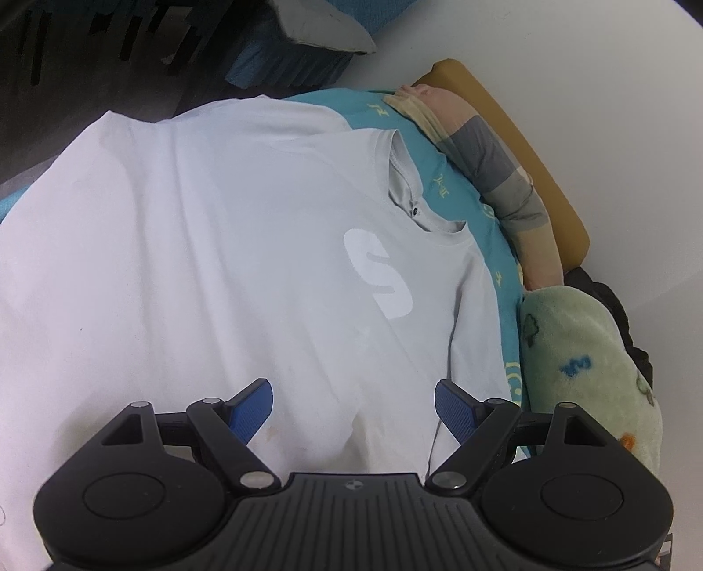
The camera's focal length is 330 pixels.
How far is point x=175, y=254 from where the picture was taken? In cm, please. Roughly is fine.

17 cm.

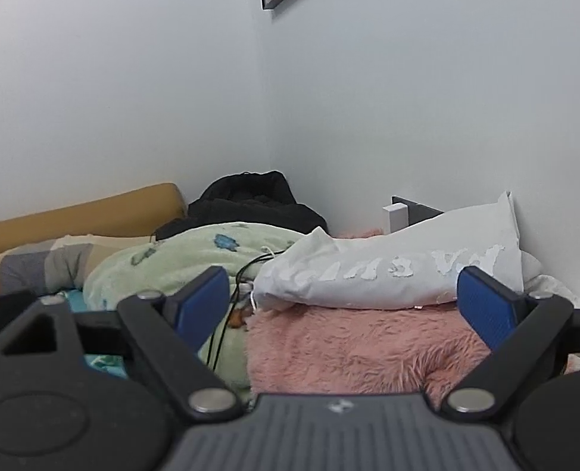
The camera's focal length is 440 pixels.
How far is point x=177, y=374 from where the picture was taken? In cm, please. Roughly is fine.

7 cm.

